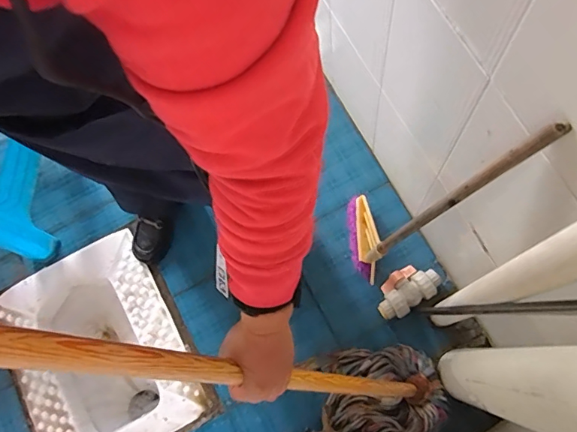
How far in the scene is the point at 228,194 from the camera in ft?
1.158

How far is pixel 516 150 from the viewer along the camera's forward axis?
1.643 ft

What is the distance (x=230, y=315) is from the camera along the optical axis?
106.3cm

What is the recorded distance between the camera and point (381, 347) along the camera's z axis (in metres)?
1.011

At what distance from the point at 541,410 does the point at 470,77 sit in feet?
1.325

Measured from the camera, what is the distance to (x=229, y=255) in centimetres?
40.1

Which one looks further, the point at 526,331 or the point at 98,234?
the point at 98,234

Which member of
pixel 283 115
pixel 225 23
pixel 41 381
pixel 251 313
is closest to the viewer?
pixel 225 23

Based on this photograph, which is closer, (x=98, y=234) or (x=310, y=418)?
(x=310, y=418)

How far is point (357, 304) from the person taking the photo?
3.477 feet

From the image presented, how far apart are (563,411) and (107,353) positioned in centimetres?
41.9

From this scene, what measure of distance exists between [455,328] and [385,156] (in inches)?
16.72

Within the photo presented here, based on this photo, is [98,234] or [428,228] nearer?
[428,228]

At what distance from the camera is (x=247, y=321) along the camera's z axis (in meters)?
0.465

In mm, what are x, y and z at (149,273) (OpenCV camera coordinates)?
(-338, 145, 1142)

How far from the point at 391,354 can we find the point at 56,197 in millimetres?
918

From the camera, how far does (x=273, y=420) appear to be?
3.248 ft

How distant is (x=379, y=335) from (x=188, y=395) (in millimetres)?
462

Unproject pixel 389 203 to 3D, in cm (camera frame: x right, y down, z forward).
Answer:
(24.5, -2.6, 111.1)

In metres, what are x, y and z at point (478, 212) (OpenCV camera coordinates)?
(0.323, -0.004, 0.769)

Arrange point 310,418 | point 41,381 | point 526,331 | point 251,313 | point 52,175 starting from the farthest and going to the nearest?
1. point 52,175
2. point 41,381
3. point 310,418
4. point 526,331
5. point 251,313

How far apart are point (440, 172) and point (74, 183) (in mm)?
912

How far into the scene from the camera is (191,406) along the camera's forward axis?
1039mm
